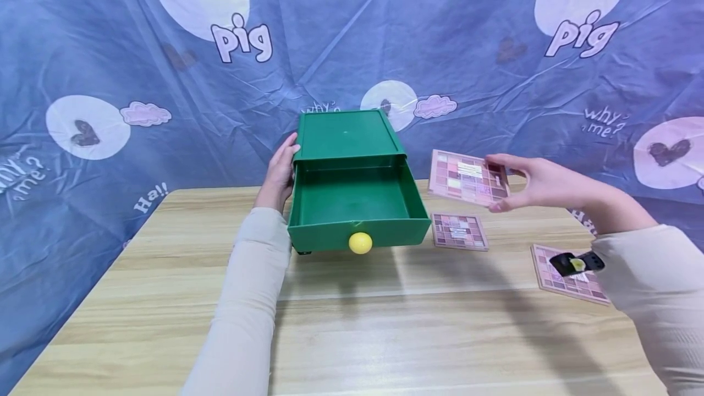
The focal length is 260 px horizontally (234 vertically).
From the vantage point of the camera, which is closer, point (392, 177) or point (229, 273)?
point (229, 273)

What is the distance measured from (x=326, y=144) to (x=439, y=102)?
29.5cm

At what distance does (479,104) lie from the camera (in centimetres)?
56.7

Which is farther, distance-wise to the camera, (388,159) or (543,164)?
(388,159)

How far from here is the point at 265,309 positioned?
0.29 meters

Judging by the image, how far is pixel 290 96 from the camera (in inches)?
20.95

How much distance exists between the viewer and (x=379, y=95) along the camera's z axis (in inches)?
21.54

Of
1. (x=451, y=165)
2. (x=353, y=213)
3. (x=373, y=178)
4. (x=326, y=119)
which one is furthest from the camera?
(x=326, y=119)

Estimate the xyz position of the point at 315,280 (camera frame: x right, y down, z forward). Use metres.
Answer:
(-0.058, 0.169, 0.472)

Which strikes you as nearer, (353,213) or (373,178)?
(353,213)

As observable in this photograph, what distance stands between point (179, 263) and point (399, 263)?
0.45 metres

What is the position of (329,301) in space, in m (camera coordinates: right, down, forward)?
(-0.029, 0.198, 0.441)

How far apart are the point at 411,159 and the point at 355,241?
398mm

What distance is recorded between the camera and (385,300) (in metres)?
0.44

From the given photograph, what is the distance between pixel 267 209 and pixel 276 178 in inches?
2.60

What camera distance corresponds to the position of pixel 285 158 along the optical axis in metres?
0.42

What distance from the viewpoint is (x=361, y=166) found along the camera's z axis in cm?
48.9

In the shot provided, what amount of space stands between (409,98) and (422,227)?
35.9cm

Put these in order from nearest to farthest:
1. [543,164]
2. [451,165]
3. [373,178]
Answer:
[543,164]
[451,165]
[373,178]

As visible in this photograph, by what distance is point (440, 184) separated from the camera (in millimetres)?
345

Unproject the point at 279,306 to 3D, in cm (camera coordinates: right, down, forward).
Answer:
(-11.4, 20.7, 43.7)

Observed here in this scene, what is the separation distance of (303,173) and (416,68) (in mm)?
324

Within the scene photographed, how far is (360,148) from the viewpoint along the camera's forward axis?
442mm
